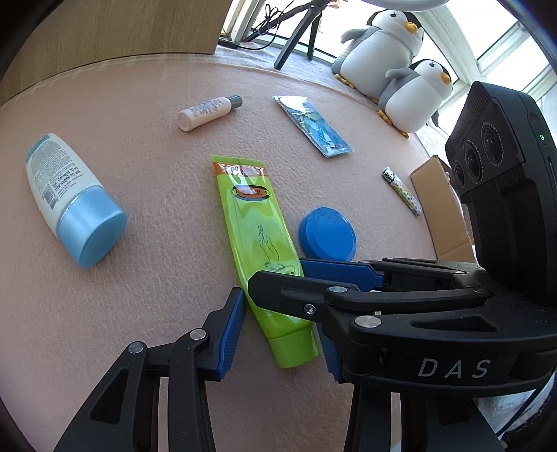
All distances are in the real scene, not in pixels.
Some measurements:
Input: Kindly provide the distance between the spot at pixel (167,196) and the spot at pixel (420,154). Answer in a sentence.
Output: The spot at pixel (420,154) lies at a distance from the spot at pixel (167,196) of about 52 centimeters.
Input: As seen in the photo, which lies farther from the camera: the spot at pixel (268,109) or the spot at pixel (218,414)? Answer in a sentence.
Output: Of the spot at pixel (268,109) and the spot at pixel (218,414), the one with the larger depth is the spot at pixel (268,109).
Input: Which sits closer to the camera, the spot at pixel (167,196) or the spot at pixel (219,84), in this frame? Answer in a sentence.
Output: When the spot at pixel (167,196) and the spot at pixel (219,84) are compared by distance to the camera, the closer is the spot at pixel (167,196).
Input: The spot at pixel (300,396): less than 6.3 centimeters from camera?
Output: no
